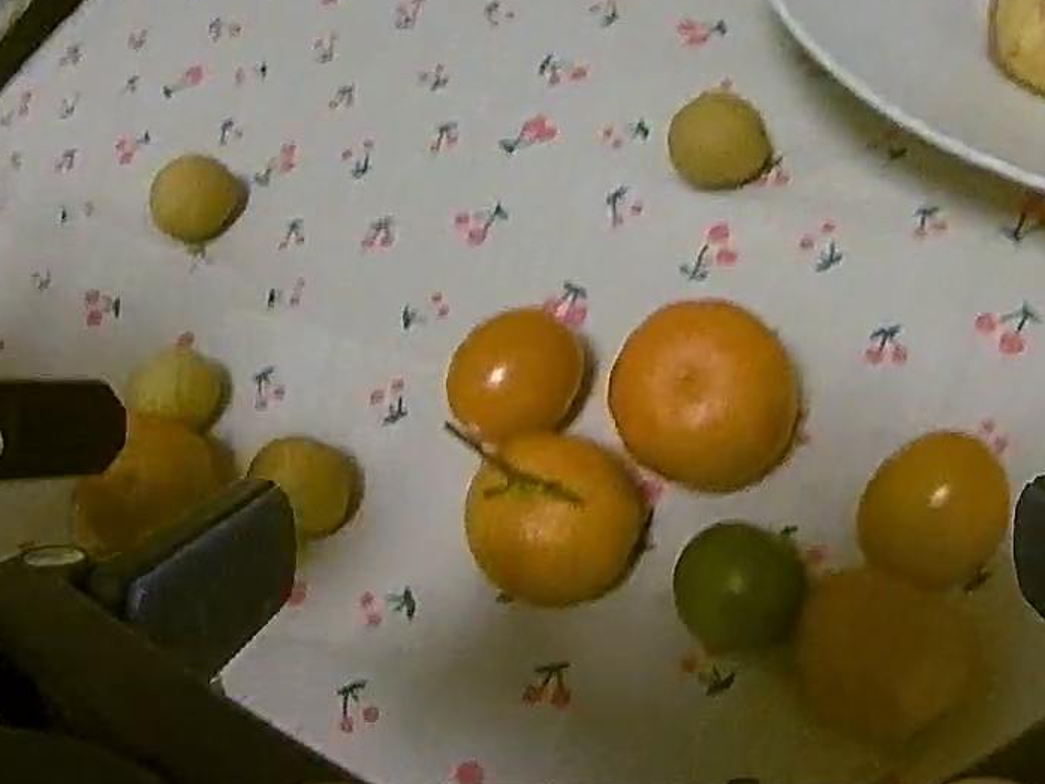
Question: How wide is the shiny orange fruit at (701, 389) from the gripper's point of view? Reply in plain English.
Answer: My estimate is 4 cm.

